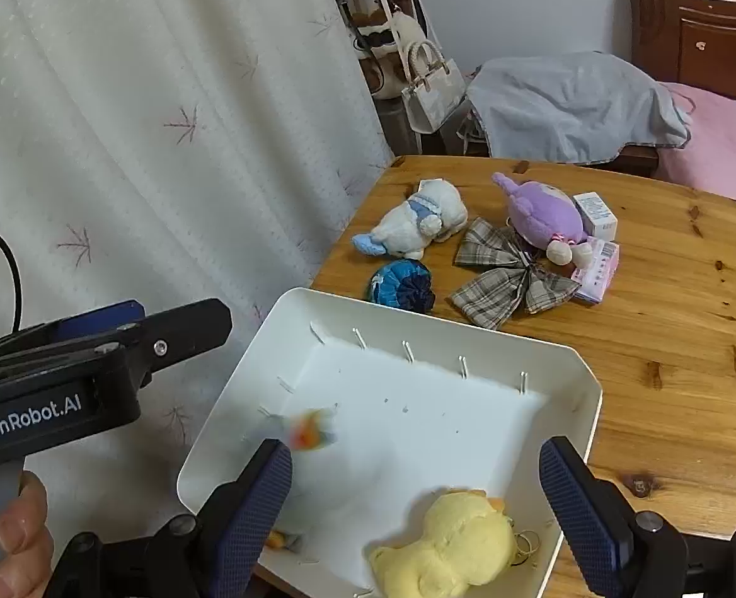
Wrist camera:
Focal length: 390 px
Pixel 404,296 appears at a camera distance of thirty-six centimetres.
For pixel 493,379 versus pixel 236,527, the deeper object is pixel 493,379.
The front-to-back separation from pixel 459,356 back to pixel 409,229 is seven centimetres.
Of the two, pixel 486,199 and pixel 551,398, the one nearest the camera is pixel 551,398.
